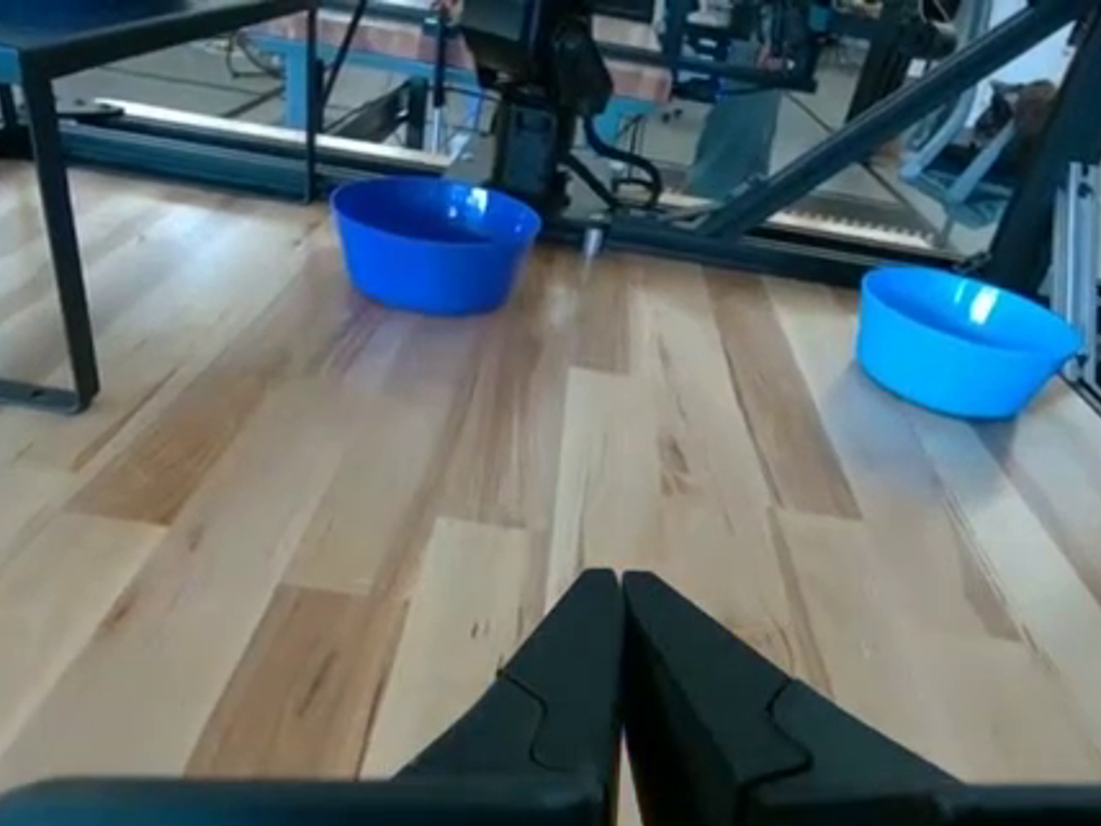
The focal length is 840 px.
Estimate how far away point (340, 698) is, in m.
0.236
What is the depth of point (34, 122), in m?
0.274
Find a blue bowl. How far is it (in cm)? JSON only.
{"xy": [425, 274], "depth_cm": 44.4}
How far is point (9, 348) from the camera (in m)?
0.369
